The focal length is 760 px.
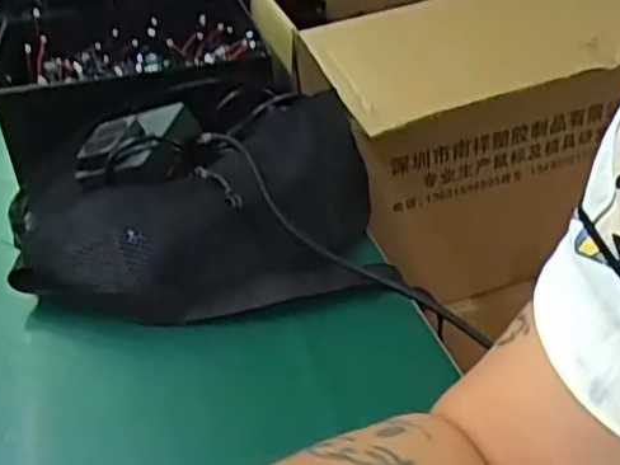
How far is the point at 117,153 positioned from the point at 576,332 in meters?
0.37

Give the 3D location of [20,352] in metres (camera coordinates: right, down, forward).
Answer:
(-0.182, 0.076, 0.479)

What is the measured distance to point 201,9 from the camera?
0.77 metres

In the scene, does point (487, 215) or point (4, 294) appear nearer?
point (4, 294)

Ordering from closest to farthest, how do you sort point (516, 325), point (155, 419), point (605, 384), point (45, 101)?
point (605, 384) → point (516, 325) → point (155, 419) → point (45, 101)

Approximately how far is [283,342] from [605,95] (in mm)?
560

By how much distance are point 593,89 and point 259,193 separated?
1.628 feet

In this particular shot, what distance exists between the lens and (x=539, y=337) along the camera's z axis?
0.26 meters

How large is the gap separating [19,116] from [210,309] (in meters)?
0.26

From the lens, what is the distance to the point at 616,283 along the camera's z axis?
0.788ft

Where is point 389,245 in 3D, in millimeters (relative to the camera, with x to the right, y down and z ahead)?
(93, 16, 895)

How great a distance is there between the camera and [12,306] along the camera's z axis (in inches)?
19.87

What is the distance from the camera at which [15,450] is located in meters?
0.43

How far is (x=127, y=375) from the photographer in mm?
460

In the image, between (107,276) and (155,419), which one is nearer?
(155,419)

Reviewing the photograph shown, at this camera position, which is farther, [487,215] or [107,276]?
[487,215]

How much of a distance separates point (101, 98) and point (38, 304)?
19.9 cm

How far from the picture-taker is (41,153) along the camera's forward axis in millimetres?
623

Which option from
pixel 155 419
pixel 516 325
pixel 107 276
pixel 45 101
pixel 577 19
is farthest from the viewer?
pixel 577 19

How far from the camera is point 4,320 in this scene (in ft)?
1.63

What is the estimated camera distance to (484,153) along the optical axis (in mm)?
856

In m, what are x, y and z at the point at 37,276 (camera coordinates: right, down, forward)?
(-0.181, 0.029, 0.507)
